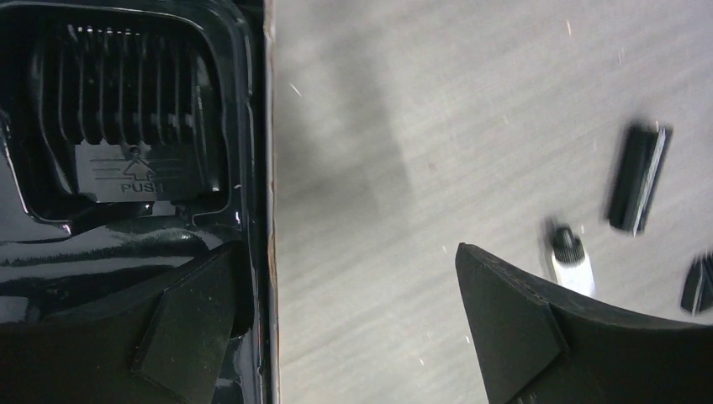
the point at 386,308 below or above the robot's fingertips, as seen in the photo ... below
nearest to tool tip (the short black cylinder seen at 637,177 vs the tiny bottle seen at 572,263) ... the tiny bottle
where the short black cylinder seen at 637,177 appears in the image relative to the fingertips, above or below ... above
